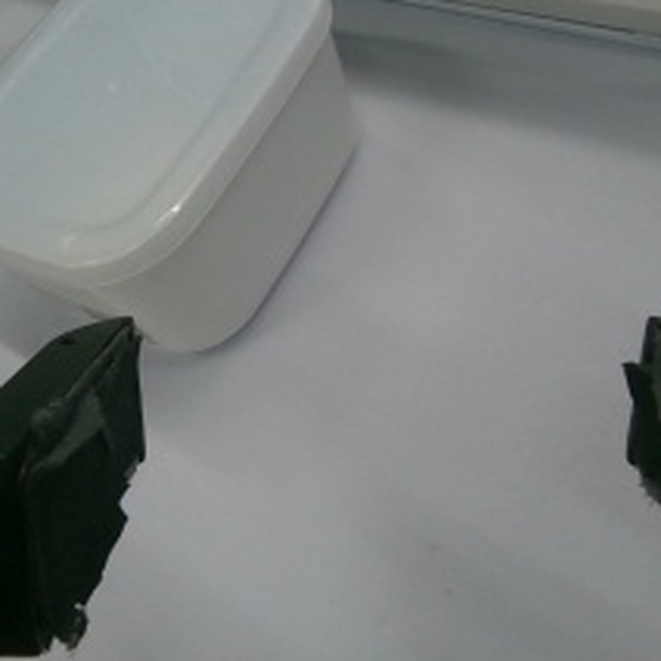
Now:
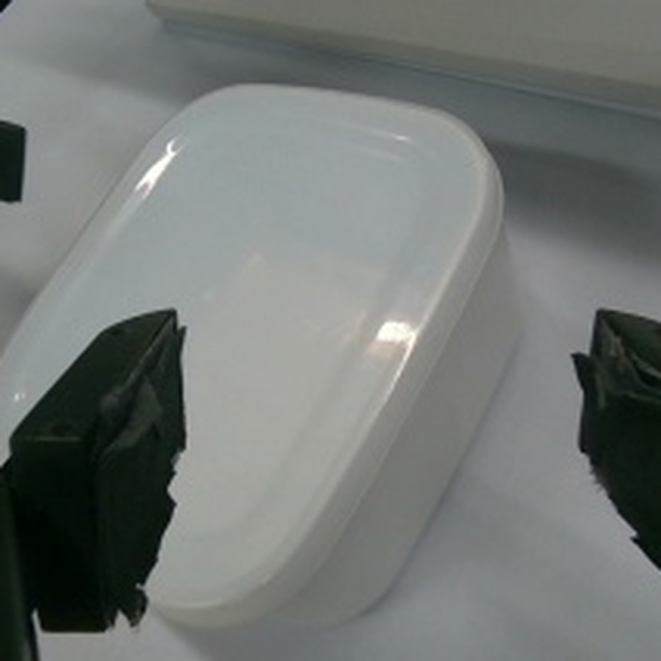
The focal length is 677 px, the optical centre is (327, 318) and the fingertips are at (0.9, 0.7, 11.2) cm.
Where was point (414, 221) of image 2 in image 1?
[265, 28]
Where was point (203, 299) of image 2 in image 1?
[107, 91]
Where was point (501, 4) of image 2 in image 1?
out of view
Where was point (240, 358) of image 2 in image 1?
[131, 124]
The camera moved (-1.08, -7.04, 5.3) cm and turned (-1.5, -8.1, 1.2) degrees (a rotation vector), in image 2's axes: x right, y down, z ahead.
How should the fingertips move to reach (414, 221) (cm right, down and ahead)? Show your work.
Match in image 1: (265, 28)
Lens distortion: small
Without the rotation = (265, 28) rotated by (1.5, 8.1, -1.2) degrees = (354, 8)
Shift in y = 8 - 221 = -213 px
Pixels from centre = 8 - 318 = -310 px
Depth = (focal length * move down - pixels from centre * move ahead) / shift = (677 * (-7.04) - (-310) * 5.3) / (-213) = (-4766.08 - (-1643)) / (-213) = -3123.08 / (-213) = 14.7 cm
Right of the camera = (x - centre x) * depth / focal length = (414 - 327) * 14.7 / 677 = 1.9 cm
Down from the camera = (y - centre y) * depth / focal length = (221 - 318) * 14.7 / 677 = -2.1 cm
From the fingertips = (right, down, depth) - fingertips = (1.9, -2.1, 14.7) - (0.9, 0.7, 11.2) = (1.0, -2.8, 3.5) cm
Between the fingers? no
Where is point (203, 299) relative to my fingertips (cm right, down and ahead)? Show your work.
Match in image 1: (107, 91)
Lens distortion: small
Without the rotation = (107, 91) rotated by (1.5, 8.1, -1.2) degrees = (203, 83)
Shift in y = 83 - 299 = -216 px
Pixels from centre = 83 - 318 = -235 px
Depth = (focal length * move down - pixels from centre * move ahead) / shift = (677 * (-7.04) - (-235) * 5.3) / (-216) = (-4766.08 - (-1245.5)) / (-216) = -3520.58 / (-216) = 16.3 cm
Right of the camera = (x - centre x) * depth / focal length = (203 - 327) * 16.3 / 677 = -3.0 cm
Down from the camera = (y - centre y) * depth / focal length = (299 - 318) * 16.3 / 677 = -0.5 cm
From the fingertips = (right, down, depth) - fingertips = (-3.0, -0.5, 16.3) - (0.9, 0.7, 11.2) = (-3.9, -1.2, 5.1) cm
Between the fingers? no
